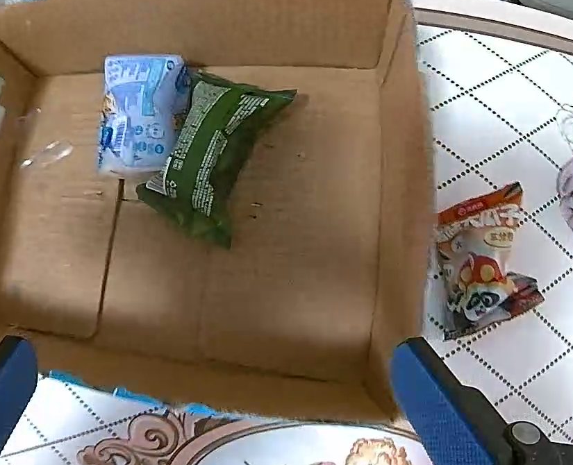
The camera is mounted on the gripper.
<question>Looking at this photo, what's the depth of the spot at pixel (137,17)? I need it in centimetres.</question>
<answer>27.2 cm, roughly.</answer>
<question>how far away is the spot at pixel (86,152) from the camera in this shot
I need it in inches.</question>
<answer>About 12.9 in from the camera.</answer>
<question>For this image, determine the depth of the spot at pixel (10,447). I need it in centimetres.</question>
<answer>Roughly 29.4 cm from the viewpoint.</answer>
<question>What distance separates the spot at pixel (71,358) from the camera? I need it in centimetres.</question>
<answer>It's 23.1 cm away.</answer>
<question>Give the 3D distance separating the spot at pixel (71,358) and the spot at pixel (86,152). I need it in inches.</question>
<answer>Approximately 7.1 in.</answer>
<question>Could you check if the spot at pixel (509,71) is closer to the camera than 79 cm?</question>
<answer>Yes</answer>
